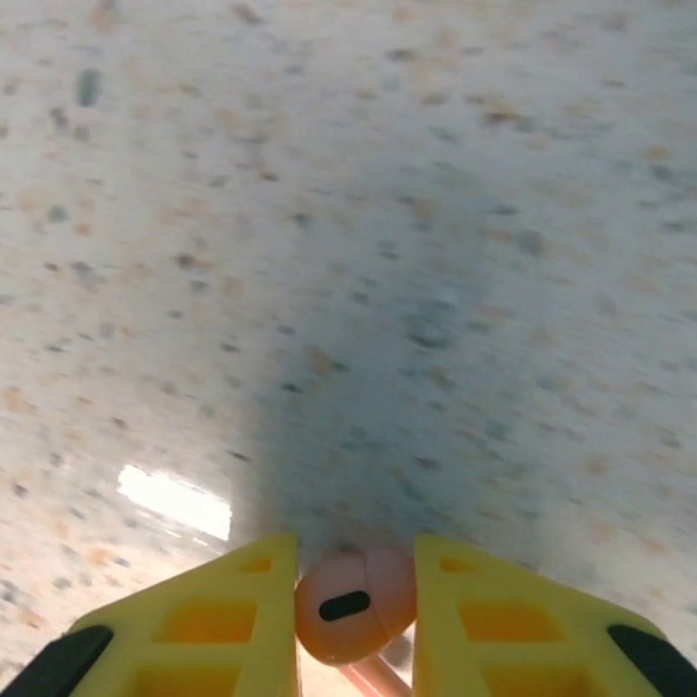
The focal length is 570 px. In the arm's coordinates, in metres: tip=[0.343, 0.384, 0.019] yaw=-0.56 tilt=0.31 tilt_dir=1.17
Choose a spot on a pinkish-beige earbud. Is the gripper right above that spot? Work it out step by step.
Pinkish-beige earbud: pixel (355, 603)
Going straight down, the gripper lands at: (356, 565)
Gap right in the picture ≈ 0.000 m
Gap up in the picture ≈ -0.002 m
Picture right, in the arm's axes = (cos(yaw), sin(yaw)) = (cos(-0.56), sin(-0.56)) = (0.847, -0.531)
Picture up, in the arm's axes = (-sin(yaw), cos(yaw)) = (0.531, 0.847)
Move = gap right × picture right + gap up × picture up = 0.000 × (0.847, -0.531) + (-0.002) × (0.531, 0.847) = (-0.001, -0.002) m
New position = tip + move = (0.343, 0.384) + (-0.001, -0.002) = (0.342, 0.382) m
Length of the move = √((-0.001)² + (-0.002)²) = 0.002 m
Lined up (within 0.02 m)? 0.002 < 0.02, so yes
